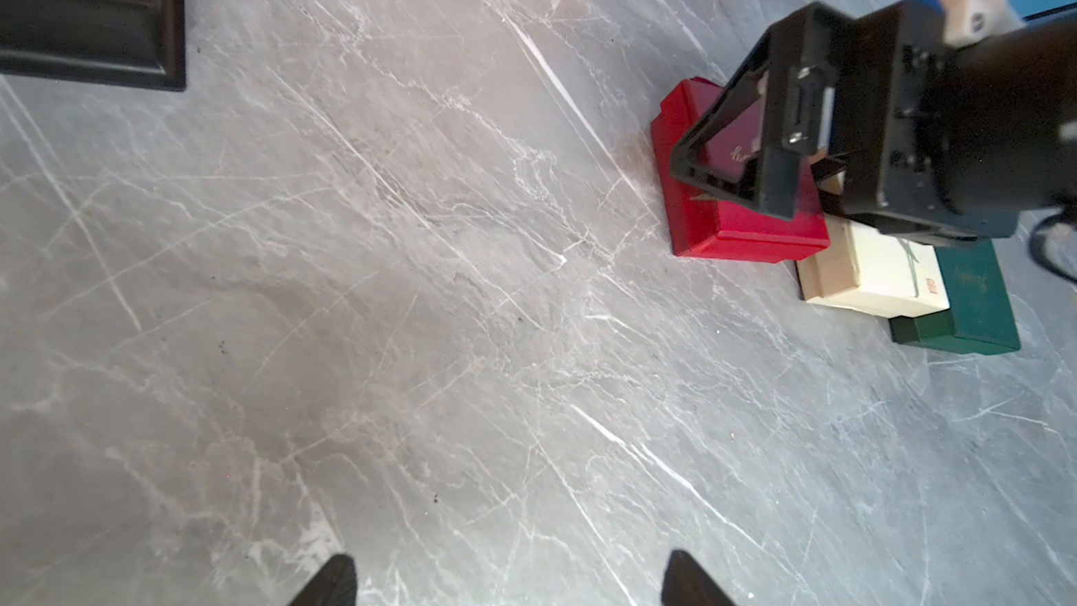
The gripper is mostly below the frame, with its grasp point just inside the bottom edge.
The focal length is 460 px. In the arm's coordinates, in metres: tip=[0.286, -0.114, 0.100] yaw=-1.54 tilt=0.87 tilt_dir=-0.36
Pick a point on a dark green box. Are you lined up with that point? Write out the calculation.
Dark green box: at (977, 324)
Where the gripper would land if lowered straight down: (417, 532)
Offset right in the picture ≈ 0.349 m
Offset up in the picture ≈ 0.104 m
Picture right, in the arm's axes = (cos(yaw), sin(yaw)) = (cos(-1.54), sin(-1.54)) = (0.031, -1.000)
Picture up, in the arm's axes = (-sin(yaw), cos(yaw)) = (1.000, 0.031)
Move = offset right × picture right + offset up × picture up = 0.349 × (0.031, -1.000) + 0.104 × (1.000, 0.031) = (0.115, -0.346) m
Target = tip + move = (0.286, -0.114) + (0.115, -0.346) = (0.401, -0.460) m
Length of the move = √(0.115² + (-0.346)²) = 0.365 m
Lined up (within 0.02 m)? 0.365 ≥ 0.02, so no
